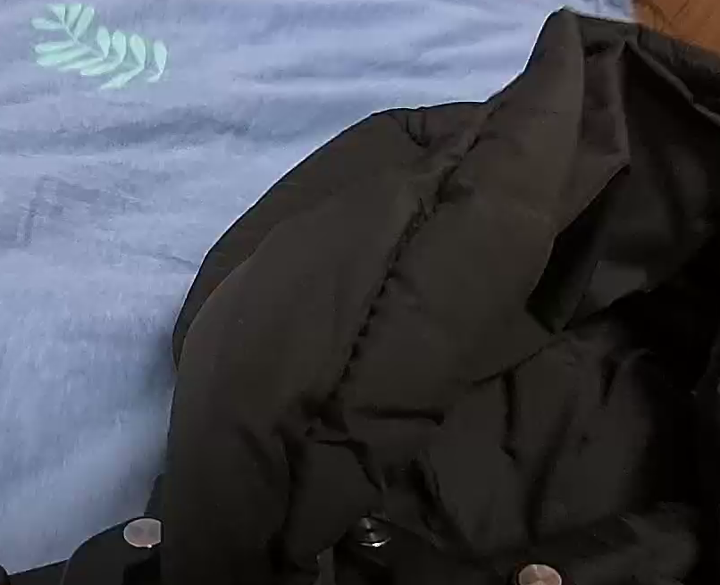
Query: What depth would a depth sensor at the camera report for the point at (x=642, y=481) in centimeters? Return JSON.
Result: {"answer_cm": 18.7}
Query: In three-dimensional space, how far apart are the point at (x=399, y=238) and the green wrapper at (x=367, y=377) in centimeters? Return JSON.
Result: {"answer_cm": null}
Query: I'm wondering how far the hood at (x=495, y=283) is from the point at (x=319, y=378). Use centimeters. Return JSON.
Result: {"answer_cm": 4.2}
